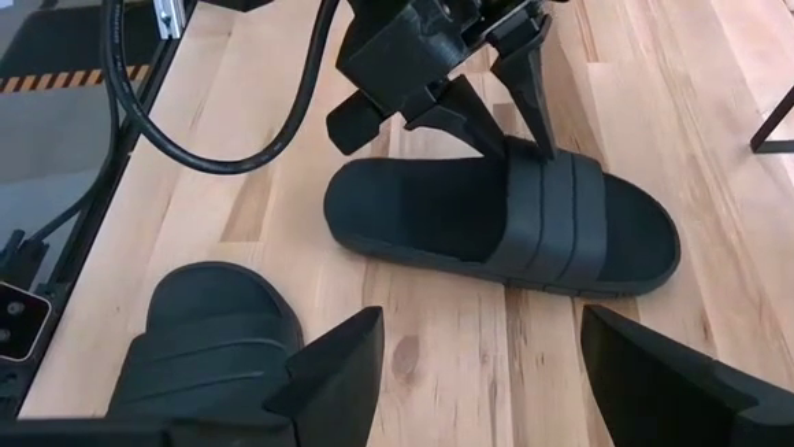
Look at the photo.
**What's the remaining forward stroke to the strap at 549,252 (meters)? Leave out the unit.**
0.154

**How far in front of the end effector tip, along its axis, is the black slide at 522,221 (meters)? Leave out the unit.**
0.155

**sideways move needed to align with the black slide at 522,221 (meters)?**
right: 0.033

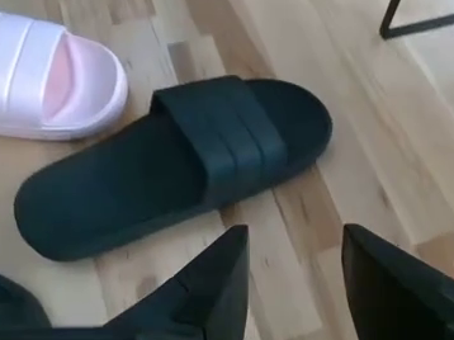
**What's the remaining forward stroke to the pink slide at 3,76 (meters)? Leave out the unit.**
0.213

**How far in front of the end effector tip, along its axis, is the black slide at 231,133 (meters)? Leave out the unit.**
0.180

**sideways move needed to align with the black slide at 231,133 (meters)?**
left: 0.034

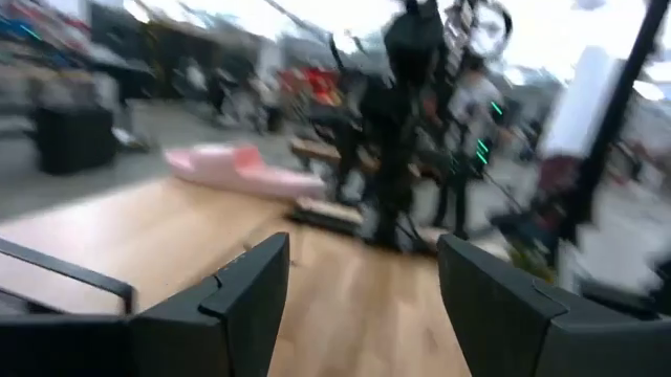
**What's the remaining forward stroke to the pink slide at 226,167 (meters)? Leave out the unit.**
0.385

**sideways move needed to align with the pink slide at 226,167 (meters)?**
left: 0.175

